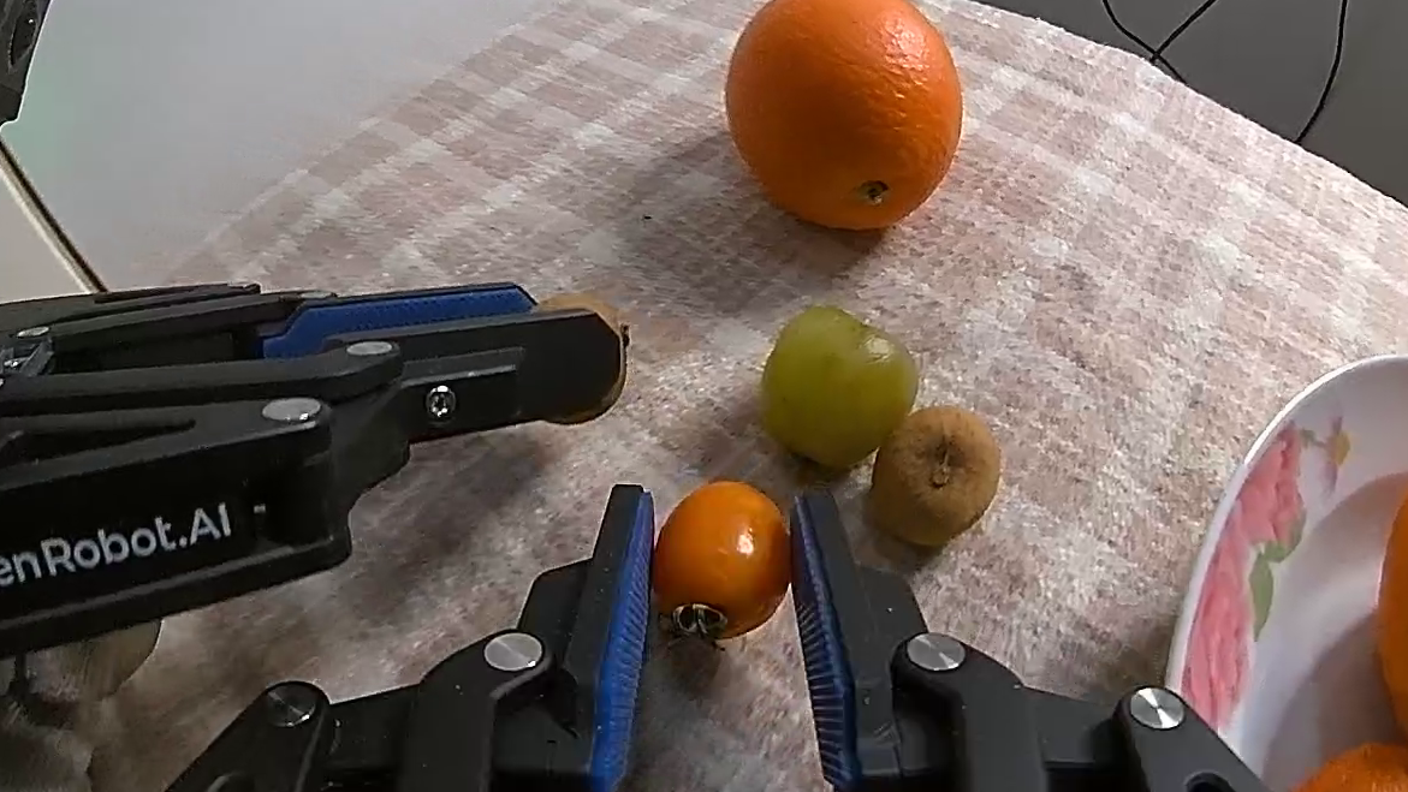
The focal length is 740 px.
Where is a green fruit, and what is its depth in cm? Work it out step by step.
Pixel: (838, 381)
Endpoints: (769, 353), (896, 425)
Apparent span = sqrt((896 - 769)^2 + (425 - 353)^2) = 146 px
Actual span: about 3.0 cm
Distance = focal length * actual span / apparent span = 740 * 3.0 / 146 = 15.2 cm
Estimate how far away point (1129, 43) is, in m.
0.459
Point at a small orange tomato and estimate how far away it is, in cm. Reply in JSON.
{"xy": [718, 576], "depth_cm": 10.9}
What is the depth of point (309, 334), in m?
0.127
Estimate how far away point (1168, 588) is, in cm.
12.7
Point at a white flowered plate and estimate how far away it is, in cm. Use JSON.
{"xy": [1272, 653], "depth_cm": 9.9}
